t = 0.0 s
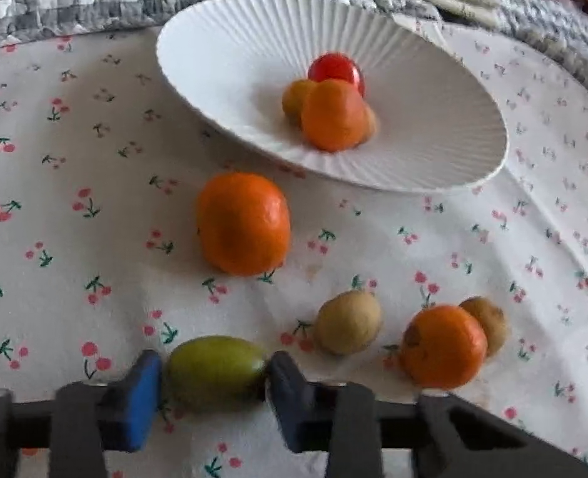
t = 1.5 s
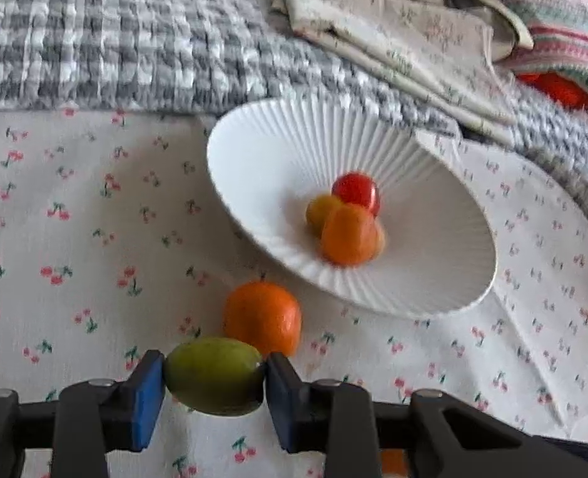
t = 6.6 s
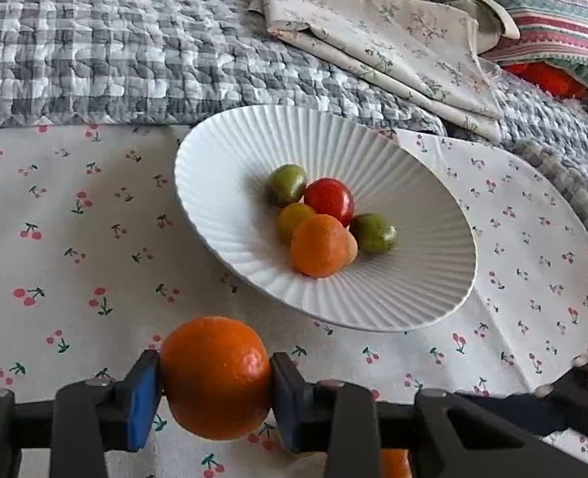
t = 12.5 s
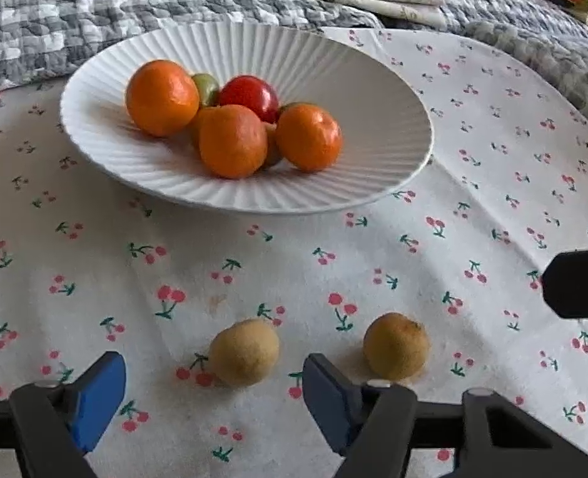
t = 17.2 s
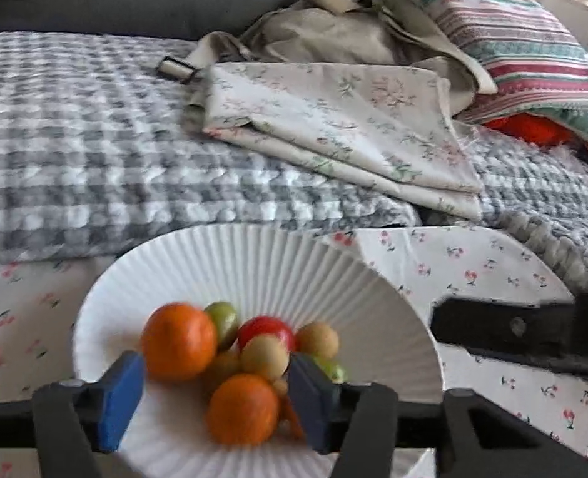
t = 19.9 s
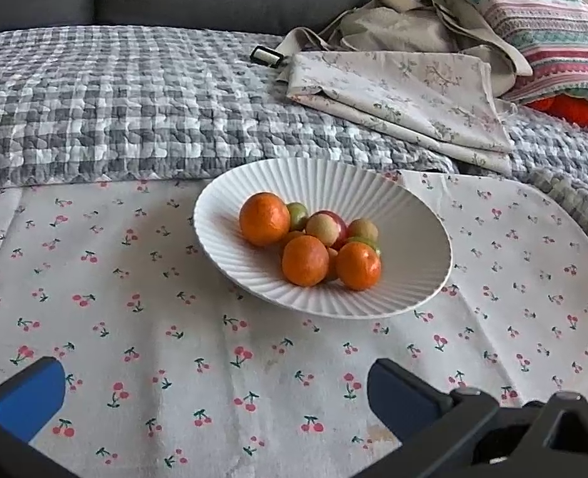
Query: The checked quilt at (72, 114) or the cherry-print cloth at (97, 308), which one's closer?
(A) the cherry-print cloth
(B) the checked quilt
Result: (A)
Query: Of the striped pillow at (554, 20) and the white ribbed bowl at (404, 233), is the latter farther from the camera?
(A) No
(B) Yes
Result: (A)
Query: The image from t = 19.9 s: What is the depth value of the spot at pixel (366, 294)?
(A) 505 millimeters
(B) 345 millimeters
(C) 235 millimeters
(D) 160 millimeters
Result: (B)
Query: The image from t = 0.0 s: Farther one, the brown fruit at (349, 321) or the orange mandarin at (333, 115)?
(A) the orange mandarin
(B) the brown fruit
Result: (A)
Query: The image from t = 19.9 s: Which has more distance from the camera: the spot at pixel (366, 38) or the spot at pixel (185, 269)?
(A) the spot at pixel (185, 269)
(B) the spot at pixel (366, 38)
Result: (B)
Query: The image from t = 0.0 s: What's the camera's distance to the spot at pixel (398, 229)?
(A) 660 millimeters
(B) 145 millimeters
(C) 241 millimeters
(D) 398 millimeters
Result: (C)
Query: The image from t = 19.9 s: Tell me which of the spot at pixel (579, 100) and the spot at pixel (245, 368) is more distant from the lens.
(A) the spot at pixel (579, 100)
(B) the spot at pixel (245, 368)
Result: (A)
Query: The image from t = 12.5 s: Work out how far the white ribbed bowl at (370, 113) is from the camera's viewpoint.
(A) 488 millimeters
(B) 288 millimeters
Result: (B)
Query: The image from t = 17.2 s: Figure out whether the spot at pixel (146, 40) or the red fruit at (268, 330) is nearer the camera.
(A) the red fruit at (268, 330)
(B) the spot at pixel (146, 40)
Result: (A)
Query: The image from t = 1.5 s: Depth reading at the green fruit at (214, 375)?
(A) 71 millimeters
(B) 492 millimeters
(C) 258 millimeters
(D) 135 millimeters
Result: (D)
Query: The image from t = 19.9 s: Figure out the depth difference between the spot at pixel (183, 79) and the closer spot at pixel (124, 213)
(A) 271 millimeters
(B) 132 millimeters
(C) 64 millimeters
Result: (B)
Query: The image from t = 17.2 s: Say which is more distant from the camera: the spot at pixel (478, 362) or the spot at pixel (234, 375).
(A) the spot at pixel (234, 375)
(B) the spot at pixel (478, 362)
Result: (B)
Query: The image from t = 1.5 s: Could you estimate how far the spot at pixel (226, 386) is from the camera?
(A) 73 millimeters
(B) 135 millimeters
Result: (B)
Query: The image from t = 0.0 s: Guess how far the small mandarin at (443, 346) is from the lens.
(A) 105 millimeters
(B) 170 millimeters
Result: (B)
